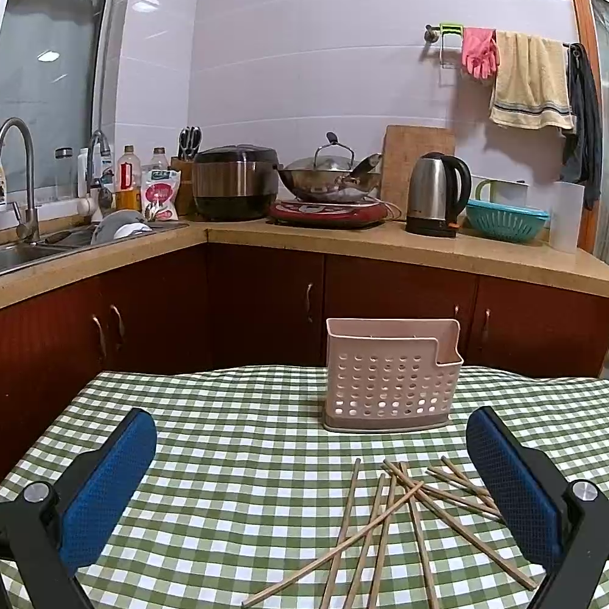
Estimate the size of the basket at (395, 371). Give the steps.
Real span ≈ 15.5 cm
Edge pixels: (392, 431), (393, 319)
Span in pixels = √((393 - 392)² + (431 - 319)²) = 112 px
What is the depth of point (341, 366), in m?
0.464
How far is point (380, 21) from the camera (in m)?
1.114
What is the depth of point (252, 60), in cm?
135.2
